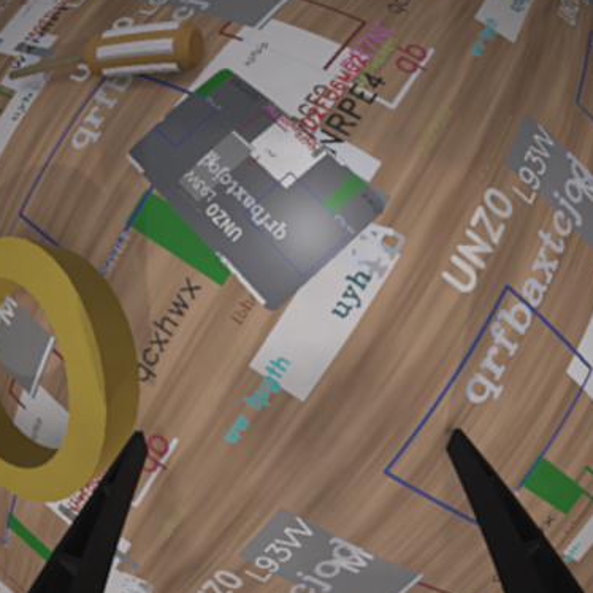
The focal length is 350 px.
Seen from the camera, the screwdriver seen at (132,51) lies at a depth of 10 cm.
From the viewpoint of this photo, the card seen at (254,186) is 12 cm away.
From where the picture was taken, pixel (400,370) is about 11 cm away.
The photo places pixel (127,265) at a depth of 12 cm.
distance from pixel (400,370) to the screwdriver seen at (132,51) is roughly 15 cm
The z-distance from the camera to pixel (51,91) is 12 cm.
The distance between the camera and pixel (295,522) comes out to 11 cm.
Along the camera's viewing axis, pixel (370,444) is 11 cm out.
